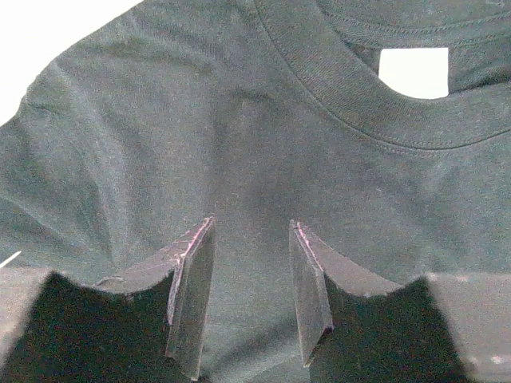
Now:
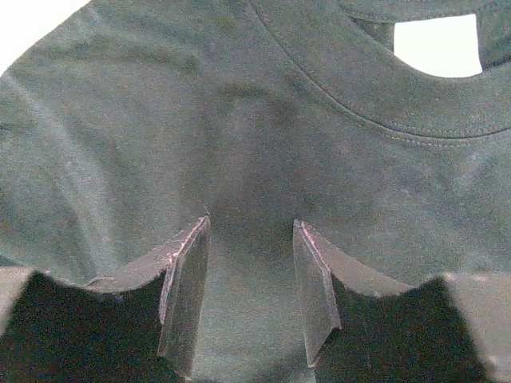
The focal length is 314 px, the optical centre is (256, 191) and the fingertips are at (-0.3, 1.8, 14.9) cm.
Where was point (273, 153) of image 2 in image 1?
[271, 149]
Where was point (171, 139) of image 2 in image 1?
[185, 129]
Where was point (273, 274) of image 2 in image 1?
[269, 254]
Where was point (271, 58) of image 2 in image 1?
[275, 69]
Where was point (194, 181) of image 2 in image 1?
[202, 167]
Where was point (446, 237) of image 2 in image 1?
[410, 232]
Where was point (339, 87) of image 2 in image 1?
[330, 98]
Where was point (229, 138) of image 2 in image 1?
[235, 133]
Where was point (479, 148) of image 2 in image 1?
[443, 159]
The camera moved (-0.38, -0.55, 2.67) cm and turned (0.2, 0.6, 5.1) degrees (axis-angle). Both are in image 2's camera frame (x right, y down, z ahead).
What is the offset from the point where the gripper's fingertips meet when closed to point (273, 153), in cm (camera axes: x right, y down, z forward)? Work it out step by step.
Same point in image 1: (271, 149)
Lens distortion: small
Corrected for the turn = (271, 149) rotated by (-0.2, -0.6, -5.1) degrees = (264, 149)
Shift in x = 264 - 273 = -9 px, too small to triangulate
Estimated depth ~ 14.5 cm
Right of the camera = (x - centre x) * depth / focal length = (273 - 256) * 14.5 / 314 = 0.8 cm
Down from the camera = (y - centre y) * depth / focal length = (153 - 191) * 14.5 / 314 = -1.8 cm
From the fingertips = (right, down, depth) - fingertips = (0.8, -1.8, 14.5) - (-0.3, 1.8, 14.9) = (1.1, -3.6, -0.4) cm
Would closing now pinch that exact spot? no
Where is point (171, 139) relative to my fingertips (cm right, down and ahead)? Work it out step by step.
Same point in image 1: (185, 129)
Lens distortion: small
Corrected for the turn = (185, 129) rotated by (-0.2, -0.6, -5.1) degrees = (176, 137)
Shift in x = 176 - 171 = 5 px, too small to triangulate
Estimated depth ~ 15.0 cm
Right of the camera = (x - centre x) * depth / focal length = (171 - 256) * 15.0 / 314 = -4.1 cm
Down from the camera = (y - centre y) * depth / focal length = (139 - 191) * 15.0 / 314 = -2.5 cm
From the fingertips = (right, down, depth) - fingertips = (-4.1, -2.5, 15.0) - (-0.3, 1.8, 14.9) = (-3.8, -4.3, 0.1) cm
Would closing now pinch that exact spot? no
